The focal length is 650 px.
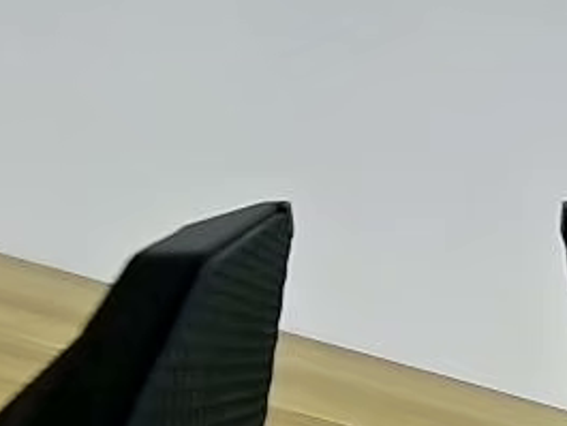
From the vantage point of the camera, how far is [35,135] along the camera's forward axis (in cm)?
74.6

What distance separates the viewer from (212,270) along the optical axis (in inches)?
2.99

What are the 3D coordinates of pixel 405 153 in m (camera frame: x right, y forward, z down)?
(0.118, 0.629, -0.058)

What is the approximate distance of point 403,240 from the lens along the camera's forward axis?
2.131ft

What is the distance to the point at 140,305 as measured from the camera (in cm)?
7.2

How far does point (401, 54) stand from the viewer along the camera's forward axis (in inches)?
23.87

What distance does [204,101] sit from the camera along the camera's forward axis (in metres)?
0.671

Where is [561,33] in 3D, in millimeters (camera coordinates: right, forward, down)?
(255, 557, -167)

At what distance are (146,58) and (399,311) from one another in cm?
35.7

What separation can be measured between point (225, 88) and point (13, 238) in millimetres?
289

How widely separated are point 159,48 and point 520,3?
1.162 ft

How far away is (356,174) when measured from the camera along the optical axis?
655mm

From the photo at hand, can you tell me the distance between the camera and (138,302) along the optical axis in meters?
0.072

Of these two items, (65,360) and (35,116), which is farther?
(35,116)

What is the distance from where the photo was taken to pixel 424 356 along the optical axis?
26.43 inches

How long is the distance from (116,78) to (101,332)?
657 millimetres

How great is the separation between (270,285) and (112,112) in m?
0.641

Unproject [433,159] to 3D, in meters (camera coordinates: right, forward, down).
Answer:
(0.145, 0.622, -0.052)

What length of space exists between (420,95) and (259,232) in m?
0.553
